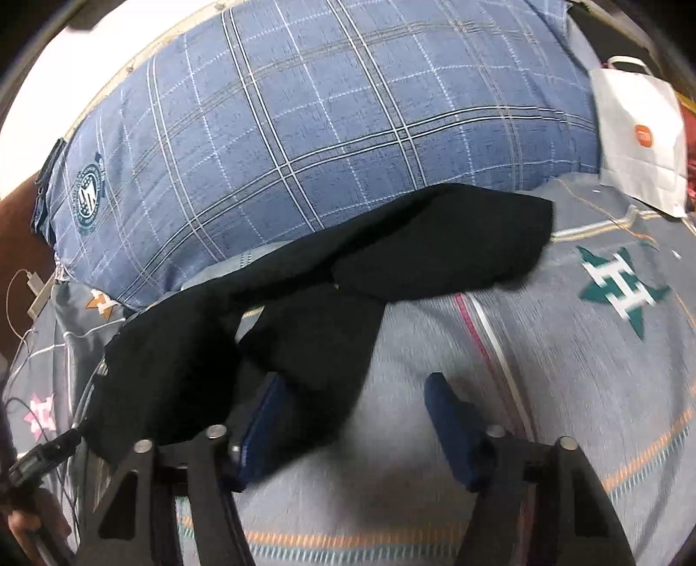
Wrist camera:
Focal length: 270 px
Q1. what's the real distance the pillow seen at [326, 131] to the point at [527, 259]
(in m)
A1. ~0.277 m

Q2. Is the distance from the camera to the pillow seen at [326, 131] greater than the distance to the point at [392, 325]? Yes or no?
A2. yes

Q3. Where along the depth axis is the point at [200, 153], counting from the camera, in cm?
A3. ~28.8 cm

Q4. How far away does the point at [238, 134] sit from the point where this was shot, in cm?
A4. ~28.1 cm

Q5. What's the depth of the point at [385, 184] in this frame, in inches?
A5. ~12.7 in

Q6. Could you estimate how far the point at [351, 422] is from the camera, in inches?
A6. ~5.7 in

